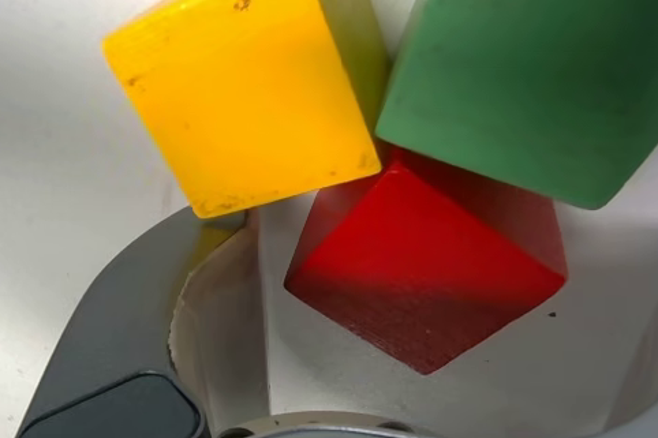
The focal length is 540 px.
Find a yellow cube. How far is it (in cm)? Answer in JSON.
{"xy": [253, 74], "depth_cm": 9.0}
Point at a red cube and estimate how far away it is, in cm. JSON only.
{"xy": [426, 254], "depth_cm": 10.1}
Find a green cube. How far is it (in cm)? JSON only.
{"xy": [545, 73], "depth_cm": 7.7}
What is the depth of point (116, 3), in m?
0.13
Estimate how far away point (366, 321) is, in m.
0.12
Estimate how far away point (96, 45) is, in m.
0.14
